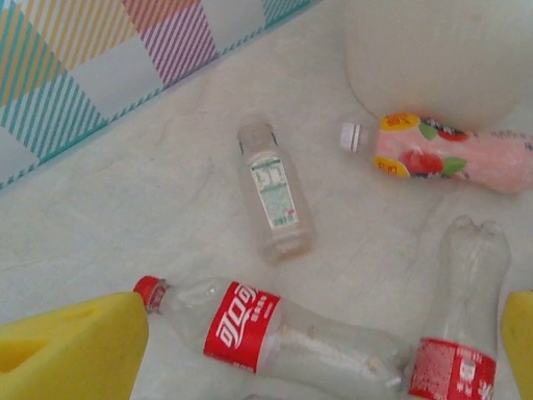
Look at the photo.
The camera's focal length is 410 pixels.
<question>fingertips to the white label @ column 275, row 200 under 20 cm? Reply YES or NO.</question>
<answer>NO</answer>
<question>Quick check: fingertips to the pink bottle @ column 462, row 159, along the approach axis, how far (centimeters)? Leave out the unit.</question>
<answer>30.2</answer>
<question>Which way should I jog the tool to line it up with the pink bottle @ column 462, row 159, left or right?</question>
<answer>right</answer>
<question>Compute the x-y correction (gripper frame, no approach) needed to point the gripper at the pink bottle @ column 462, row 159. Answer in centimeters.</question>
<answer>right by 14.3, down by 10.8</answer>
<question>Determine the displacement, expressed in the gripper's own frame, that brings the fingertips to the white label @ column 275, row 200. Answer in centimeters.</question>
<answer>left by 4.3, down by 13.1, forward by 26.1</answer>
